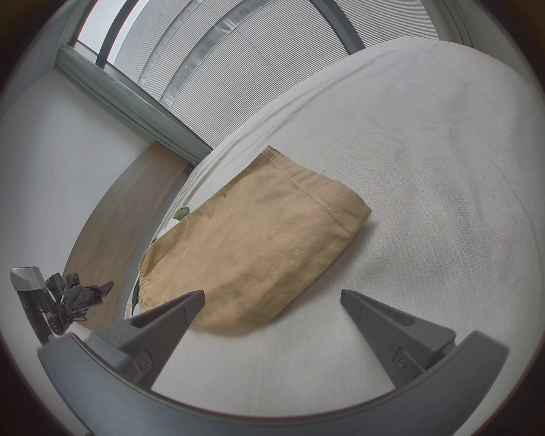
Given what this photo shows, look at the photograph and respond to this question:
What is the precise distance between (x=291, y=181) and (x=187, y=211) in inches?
17.28

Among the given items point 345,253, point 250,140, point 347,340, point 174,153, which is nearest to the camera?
point 347,340

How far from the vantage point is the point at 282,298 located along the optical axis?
9.6 centimetres

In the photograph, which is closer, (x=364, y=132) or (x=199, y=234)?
(x=364, y=132)

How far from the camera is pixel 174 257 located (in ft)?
0.912

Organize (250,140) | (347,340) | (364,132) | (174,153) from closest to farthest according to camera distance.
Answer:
(347,340) < (364,132) < (250,140) < (174,153)

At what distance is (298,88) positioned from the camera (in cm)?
48.5

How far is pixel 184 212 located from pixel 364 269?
0.520m

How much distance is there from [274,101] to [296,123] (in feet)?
1.828

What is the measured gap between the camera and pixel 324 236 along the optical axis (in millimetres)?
93

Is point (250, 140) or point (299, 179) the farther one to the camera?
point (250, 140)

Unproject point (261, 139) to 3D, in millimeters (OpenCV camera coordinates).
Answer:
(-27, -205, 350)

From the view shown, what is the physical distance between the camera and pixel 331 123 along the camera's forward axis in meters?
0.184

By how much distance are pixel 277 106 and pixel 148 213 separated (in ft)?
3.462

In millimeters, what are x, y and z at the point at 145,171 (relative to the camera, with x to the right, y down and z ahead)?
(-997, -374, 902)

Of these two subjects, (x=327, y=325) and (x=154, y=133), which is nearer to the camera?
(x=327, y=325)

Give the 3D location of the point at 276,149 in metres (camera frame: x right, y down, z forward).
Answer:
(0.009, -0.131, 0.259)

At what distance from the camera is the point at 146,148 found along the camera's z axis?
3.075 feet

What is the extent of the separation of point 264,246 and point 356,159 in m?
0.119

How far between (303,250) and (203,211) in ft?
0.856

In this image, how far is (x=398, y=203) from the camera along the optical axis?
0.080 m

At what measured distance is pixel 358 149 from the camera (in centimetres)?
12.9

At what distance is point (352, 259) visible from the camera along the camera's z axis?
8.6cm
